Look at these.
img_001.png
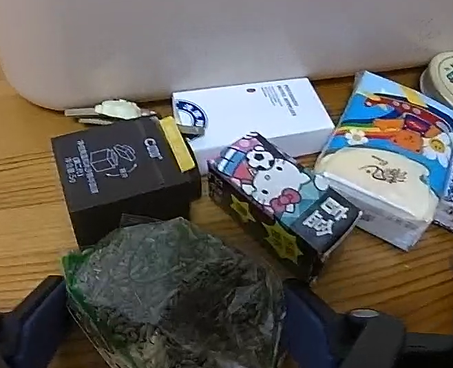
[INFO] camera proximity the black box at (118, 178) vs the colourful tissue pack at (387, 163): The black box
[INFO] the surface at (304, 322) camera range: 5 inches
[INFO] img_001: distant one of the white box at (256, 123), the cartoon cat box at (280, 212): The white box
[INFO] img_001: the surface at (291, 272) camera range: 7 inches
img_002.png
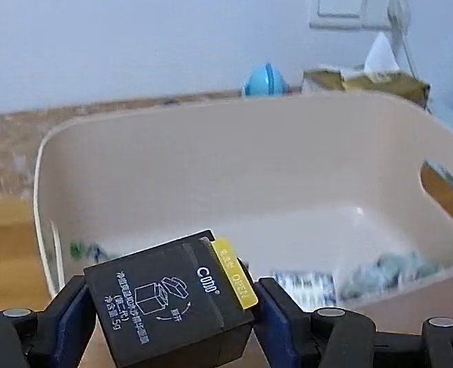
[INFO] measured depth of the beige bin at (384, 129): 17 inches
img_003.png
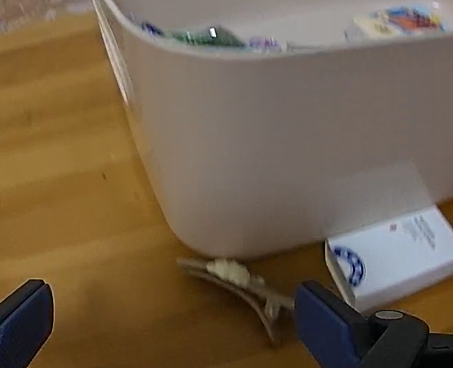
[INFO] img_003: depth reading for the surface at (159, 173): 8 inches
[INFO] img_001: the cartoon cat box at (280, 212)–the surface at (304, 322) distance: 2 inches
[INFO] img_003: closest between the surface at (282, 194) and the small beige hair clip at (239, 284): The surface at (282, 194)
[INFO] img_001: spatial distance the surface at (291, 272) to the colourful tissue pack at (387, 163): 2 inches
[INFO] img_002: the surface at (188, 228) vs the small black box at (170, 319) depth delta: 12 inches
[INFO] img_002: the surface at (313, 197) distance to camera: 18 inches
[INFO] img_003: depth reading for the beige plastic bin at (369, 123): 7 inches
